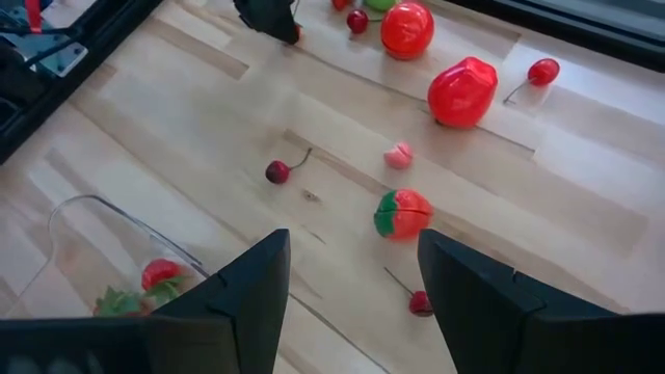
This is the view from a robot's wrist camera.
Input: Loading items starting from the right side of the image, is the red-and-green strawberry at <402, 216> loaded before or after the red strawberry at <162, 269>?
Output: before
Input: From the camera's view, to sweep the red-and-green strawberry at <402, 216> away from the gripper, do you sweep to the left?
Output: no
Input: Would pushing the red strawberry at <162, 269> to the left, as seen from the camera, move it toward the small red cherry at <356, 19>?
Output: no
